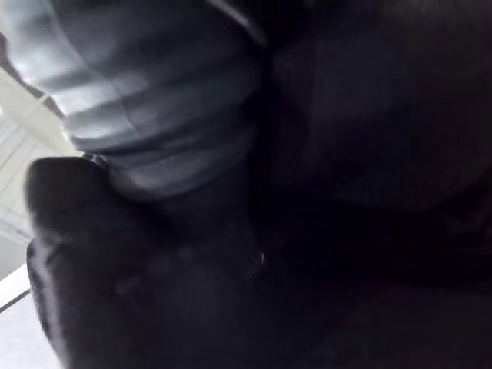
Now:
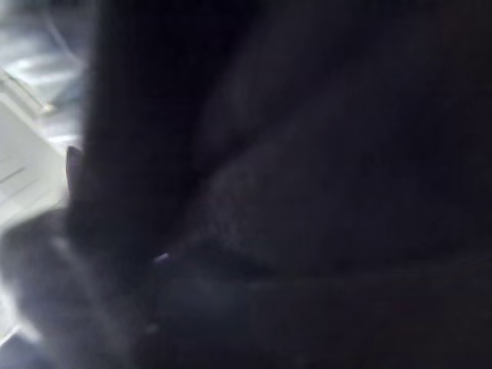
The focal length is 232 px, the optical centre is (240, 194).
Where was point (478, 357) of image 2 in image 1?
on the gripper
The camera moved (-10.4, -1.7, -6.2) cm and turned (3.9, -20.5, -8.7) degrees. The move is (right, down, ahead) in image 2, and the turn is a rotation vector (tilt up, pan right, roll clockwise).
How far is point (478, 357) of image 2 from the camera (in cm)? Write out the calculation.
Same point in image 1: it moves with the camera, so can't triangulate
Depth by eye ≈ 4.2 cm
